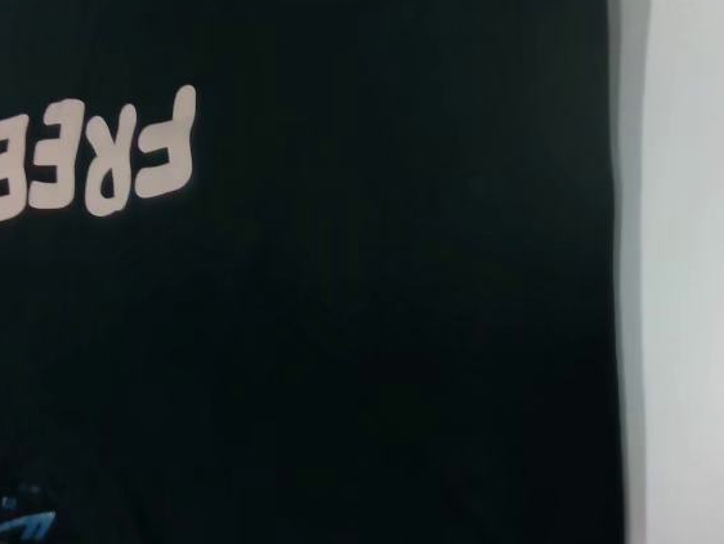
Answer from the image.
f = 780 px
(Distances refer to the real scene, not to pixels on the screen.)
Question: Measure how far point (675, 65) and point (80, 233) are from each other. Reply in plain English.
Answer: The distance of point (675, 65) from point (80, 233) is about 26 cm.

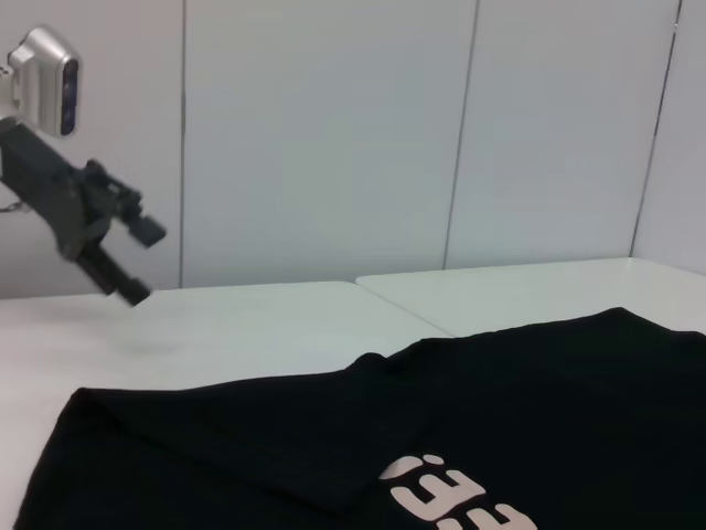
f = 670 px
Question: Measure how far point (344, 229) and point (169, 182) are from each other. Reply in plain English.
Answer: The distance of point (344, 229) from point (169, 182) is about 25 cm.

